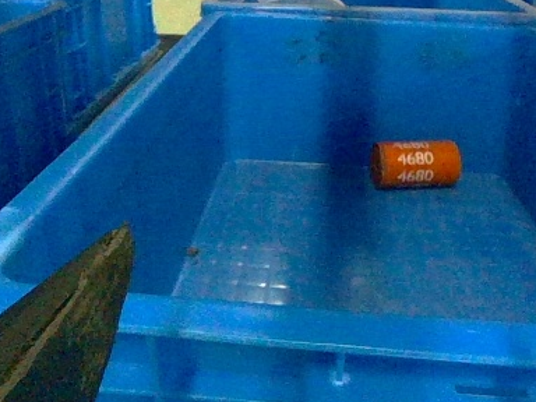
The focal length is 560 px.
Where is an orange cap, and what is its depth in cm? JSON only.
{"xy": [399, 164], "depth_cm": 52.8}
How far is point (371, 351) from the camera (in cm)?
14.9
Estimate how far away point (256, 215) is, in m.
0.495
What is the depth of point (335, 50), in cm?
54.6
